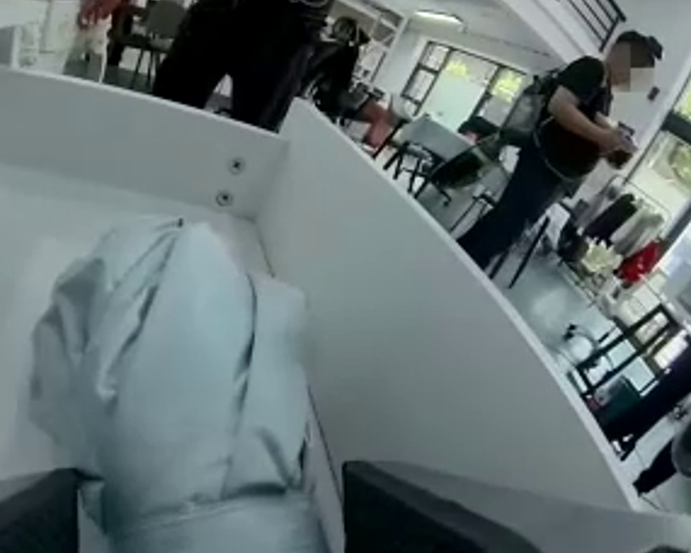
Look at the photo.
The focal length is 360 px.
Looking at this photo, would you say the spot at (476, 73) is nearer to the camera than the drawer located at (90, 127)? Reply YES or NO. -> NO
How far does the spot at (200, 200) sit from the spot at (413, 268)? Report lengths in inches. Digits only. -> 8.1
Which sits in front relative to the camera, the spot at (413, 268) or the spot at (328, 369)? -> spot at (413, 268)
